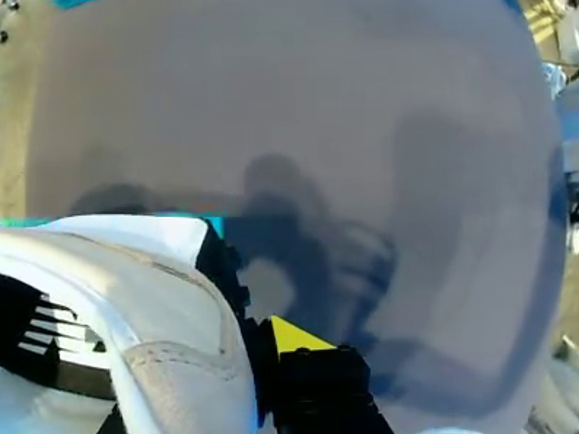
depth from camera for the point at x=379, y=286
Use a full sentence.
The point at x=379, y=286 is at a depth of 40.0 centimeters.
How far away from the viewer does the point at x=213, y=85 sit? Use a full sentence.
In this image, the depth of the point at x=213, y=85 is roughly 38.2 centimeters.
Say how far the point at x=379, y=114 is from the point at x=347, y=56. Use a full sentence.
The estimated distance from the point at x=347, y=56 to the point at x=379, y=114 is 9.5 centimeters.
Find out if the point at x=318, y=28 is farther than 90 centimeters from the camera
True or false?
False
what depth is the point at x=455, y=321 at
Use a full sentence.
The camera sees the point at x=455, y=321 at a depth of 40.8 centimeters.
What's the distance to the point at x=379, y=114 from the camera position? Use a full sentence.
Seen from the camera, the point at x=379, y=114 lies at a depth of 39.5 centimeters.
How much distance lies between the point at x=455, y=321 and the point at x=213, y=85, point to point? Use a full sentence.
A string stretched from the point at x=455, y=321 to the point at x=213, y=85 would measure 49.6 centimeters.
